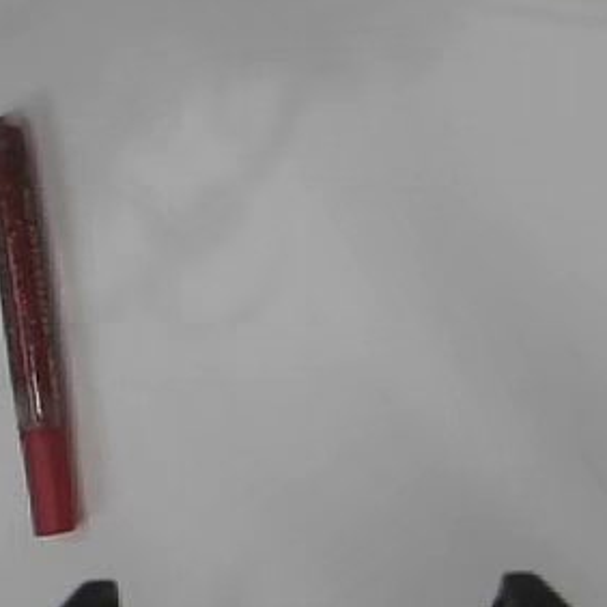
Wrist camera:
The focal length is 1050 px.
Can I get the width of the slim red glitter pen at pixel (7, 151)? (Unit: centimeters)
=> Roughly 1.5 centimeters.
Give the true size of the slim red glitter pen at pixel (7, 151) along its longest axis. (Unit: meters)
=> It measures roughly 0.127 meters.
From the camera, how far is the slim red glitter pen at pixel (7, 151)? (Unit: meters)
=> 0.322 meters, roughly.
